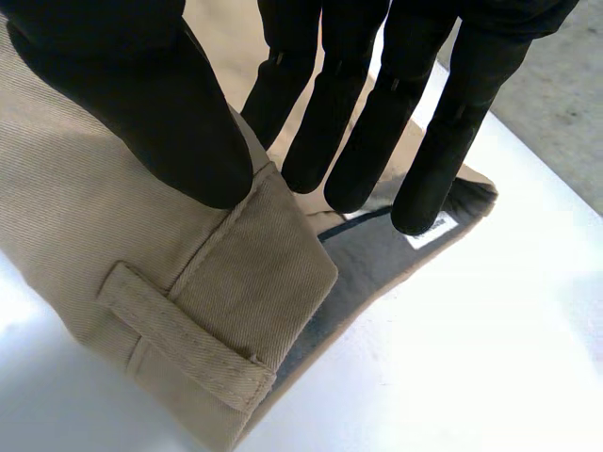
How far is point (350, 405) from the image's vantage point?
16.2 cm

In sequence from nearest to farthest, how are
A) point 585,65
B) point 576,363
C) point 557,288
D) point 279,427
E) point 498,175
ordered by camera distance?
point 279,427, point 576,363, point 557,288, point 498,175, point 585,65

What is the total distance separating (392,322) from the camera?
0.204 metres

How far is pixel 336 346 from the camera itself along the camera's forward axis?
0.177m

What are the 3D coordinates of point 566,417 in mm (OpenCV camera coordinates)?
(167, 121, 228)

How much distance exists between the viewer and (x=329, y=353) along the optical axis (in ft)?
0.566

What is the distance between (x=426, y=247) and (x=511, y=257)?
0.125m

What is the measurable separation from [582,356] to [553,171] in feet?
1.437

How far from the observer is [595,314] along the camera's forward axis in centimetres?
34.1

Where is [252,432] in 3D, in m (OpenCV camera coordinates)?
(-0.017, 0.078, 0.138)

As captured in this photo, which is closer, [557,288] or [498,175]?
[557,288]

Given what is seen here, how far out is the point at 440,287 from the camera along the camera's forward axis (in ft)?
0.805

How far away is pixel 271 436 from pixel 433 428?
84mm

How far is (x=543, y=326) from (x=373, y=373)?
18.4 cm

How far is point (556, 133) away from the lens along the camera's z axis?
0.603 metres

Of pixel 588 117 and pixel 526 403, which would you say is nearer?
pixel 526 403

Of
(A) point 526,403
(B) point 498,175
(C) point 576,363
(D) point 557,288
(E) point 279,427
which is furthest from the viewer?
(B) point 498,175

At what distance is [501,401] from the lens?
0.684ft

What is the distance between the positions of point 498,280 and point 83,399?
0.934 feet

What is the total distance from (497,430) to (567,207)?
0.450 m

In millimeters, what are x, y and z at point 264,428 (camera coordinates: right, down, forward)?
(-13, 78, 140)

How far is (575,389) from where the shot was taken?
0.251 m

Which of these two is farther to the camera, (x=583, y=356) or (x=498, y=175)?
(x=498, y=175)
